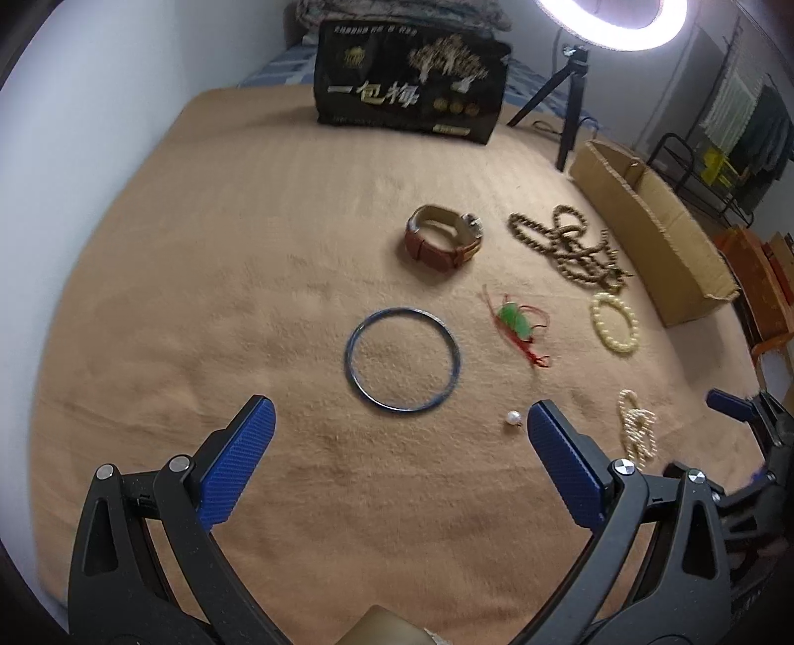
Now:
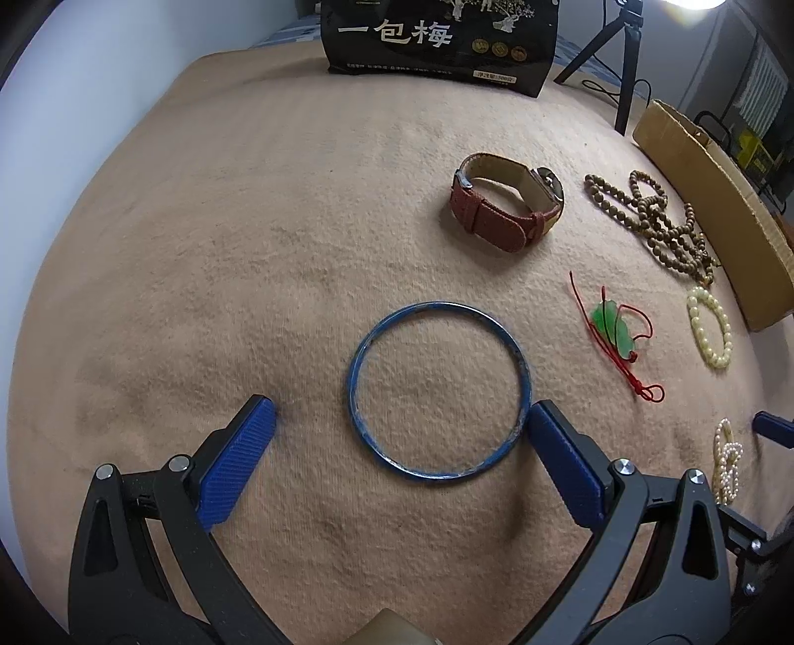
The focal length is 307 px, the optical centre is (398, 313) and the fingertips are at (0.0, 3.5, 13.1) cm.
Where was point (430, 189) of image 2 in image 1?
[391, 231]
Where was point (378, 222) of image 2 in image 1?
[357, 254]
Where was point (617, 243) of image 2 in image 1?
[527, 264]
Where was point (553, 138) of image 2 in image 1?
[490, 184]
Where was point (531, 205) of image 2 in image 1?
[460, 240]
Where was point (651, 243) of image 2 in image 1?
[559, 262]
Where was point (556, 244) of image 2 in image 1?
[476, 266]
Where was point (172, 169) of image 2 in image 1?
[196, 203]
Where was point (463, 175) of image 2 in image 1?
[413, 223]
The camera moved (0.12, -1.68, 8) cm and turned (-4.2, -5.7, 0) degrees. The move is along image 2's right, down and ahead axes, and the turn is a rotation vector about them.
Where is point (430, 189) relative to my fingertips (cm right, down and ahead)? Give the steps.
Same point in image 1: (391, 231)
Lens distortion: too large to triangulate
Depth ≈ 15.6 cm
Right of the camera ≈ 1.7 cm
Down from the camera ≈ -6.7 cm
From the fingertips = (right, down, depth) − fingertips = (1.7, -6.7, 15.6) − (0.0, 3.5, 13.1) = (1.7, -10.2, 2.5) cm
Is that point where the fingertips would close? no
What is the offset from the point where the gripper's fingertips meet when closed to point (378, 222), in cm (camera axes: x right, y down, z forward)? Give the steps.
Same point in image 1: (357, 254)
Lens distortion: small
Corrected for the turn = (357, 254) rotated by (4.2, 5.7, 0) degrees = (387, 231)
Parallax in x = 387 − 378 = 9 px, too small to triangulate
Depth ≈ 14.4 cm
Right of the camera = (x − centre x) × depth / focal length = (378 − 398) × 14.4 / 307 = -0.9 cm
Down from the camera = (y − centre y) × depth / focal length = (222 − 313) × 14.4 / 307 = -4.3 cm
From the fingertips = (right, down, depth) − fingertips = (-0.9, -4.3, 14.4) − (0.0, 3.5, 13.1) = (-0.9, -7.8, 1.3) cm
Is that point where the fingertips would close? no
